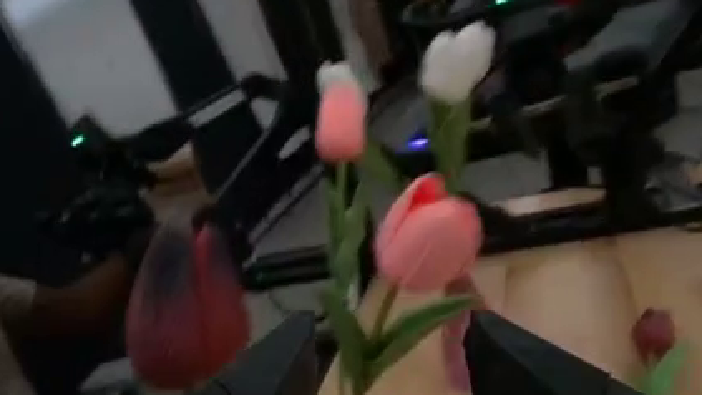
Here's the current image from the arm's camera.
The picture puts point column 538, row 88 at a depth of 0.532m.
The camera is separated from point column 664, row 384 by 0.426m.
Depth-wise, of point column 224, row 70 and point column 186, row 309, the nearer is point column 186, row 309.
